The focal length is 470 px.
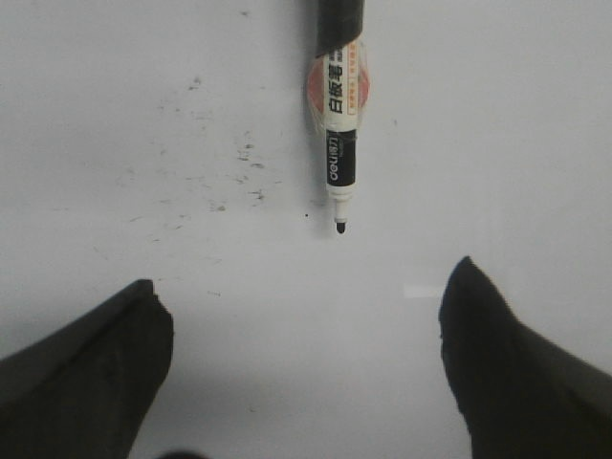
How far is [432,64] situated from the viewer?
229mm

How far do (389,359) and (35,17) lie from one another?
0.275 m

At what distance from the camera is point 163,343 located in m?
0.110

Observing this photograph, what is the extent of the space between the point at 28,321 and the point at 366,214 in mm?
216

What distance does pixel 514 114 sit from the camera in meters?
0.240

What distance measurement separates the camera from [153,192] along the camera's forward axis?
0.254m

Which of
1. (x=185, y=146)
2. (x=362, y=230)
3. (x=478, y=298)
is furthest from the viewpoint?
(x=362, y=230)

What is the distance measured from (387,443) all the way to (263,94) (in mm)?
268

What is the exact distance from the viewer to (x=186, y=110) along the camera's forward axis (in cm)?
23.5

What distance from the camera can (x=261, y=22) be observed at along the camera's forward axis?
21.8 cm

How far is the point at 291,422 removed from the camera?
0.335 meters

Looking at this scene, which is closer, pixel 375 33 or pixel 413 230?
pixel 375 33

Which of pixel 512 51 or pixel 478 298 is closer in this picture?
pixel 478 298

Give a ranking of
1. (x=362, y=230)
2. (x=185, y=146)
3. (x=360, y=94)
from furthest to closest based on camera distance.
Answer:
(x=362, y=230), (x=185, y=146), (x=360, y=94)

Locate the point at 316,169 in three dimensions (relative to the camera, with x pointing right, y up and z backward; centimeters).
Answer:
(0.5, 2.1, -25.1)

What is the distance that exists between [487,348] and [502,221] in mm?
193

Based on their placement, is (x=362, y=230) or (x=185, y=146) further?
(x=362, y=230)

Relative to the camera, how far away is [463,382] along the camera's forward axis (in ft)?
0.323

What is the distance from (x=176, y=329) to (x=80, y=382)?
0.228 metres

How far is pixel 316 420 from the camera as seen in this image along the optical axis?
0.335 m

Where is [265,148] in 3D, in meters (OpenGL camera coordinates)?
(-0.022, 0.031, -0.245)

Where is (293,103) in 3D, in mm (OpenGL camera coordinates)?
(-7, 52, -235)

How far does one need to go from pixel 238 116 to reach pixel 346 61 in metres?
0.064
